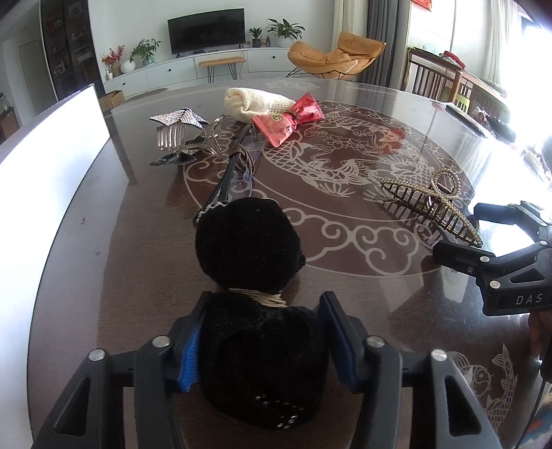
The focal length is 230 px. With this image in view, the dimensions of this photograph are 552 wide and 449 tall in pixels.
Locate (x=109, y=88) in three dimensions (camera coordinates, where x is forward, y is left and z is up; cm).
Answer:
(182.7, 194.1, 167.5)

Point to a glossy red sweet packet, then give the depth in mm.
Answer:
[290, 119], 239 mm

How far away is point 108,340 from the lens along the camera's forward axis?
0.333 ft

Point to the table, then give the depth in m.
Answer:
[129, 241], 0.154 m

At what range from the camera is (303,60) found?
1595 millimetres

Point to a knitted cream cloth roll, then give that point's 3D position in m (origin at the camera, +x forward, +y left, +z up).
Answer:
(256, 104), at (0.247, 0.022, 0.144)

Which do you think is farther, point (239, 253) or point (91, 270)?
point (91, 270)

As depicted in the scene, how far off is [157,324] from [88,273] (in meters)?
0.082

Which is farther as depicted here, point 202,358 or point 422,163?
point 422,163

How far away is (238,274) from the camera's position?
0.350ft

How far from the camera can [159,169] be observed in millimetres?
216

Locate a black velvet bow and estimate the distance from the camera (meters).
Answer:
(251, 278), 0.107 meters

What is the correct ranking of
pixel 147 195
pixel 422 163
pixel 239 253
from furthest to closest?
pixel 422 163
pixel 147 195
pixel 239 253

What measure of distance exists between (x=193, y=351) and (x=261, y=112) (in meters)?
0.260

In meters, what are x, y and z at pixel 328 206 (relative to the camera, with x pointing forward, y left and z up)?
(0.178, -0.041, 0.014)

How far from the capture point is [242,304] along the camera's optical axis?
3.81 inches

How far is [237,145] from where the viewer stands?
182 millimetres

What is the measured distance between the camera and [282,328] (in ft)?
0.282

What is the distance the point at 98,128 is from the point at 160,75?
8.363 feet

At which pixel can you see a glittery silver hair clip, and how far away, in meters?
[178,127], 0.183 meters

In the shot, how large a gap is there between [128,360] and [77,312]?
0.337ft

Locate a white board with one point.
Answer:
[28,211]

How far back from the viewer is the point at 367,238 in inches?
6.19
